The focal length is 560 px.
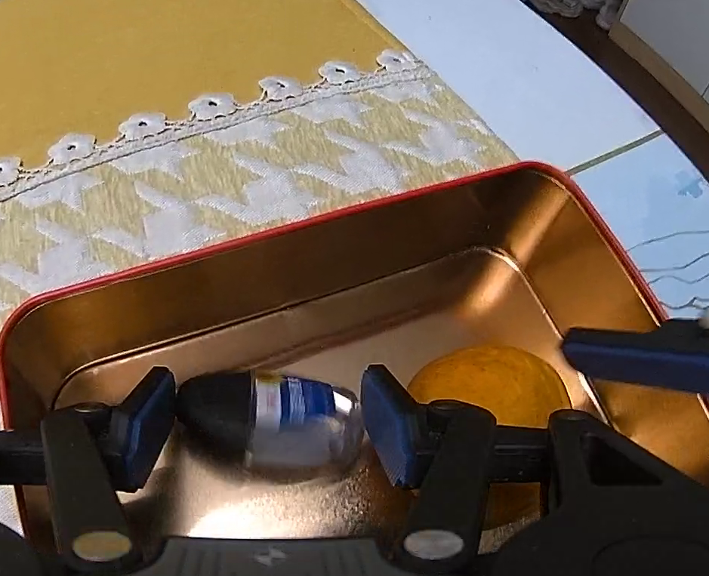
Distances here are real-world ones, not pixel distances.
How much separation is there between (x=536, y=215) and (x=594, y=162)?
0.12 metres

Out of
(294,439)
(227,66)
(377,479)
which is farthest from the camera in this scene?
(227,66)

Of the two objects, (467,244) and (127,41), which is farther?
(127,41)

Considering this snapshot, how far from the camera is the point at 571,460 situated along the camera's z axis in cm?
8.5

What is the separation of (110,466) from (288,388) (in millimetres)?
62

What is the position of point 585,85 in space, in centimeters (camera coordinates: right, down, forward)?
(15.1, -12.3, 32.2)

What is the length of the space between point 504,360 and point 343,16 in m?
0.24

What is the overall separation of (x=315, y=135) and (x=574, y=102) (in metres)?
0.17

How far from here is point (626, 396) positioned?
0.18m

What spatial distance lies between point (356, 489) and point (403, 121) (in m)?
0.17

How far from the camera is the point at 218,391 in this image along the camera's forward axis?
0.15 m

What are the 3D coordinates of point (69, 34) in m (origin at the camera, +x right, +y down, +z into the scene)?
(-0.158, -0.143, 0.266)

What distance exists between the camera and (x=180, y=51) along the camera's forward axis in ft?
0.89

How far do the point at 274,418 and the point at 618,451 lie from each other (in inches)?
3.53

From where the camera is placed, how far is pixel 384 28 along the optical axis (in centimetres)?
30.7

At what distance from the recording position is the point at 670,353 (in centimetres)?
12.6

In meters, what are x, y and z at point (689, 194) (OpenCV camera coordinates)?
(0.201, -0.050, 0.289)

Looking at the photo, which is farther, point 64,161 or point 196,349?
point 64,161

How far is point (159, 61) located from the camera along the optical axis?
0.26 meters

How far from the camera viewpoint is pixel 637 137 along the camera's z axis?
1.004 feet

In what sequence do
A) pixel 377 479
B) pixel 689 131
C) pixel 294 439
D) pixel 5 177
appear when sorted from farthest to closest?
pixel 689 131, pixel 5 177, pixel 377 479, pixel 294 439

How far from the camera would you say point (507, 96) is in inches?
11.74

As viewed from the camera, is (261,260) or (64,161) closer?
(261,260)
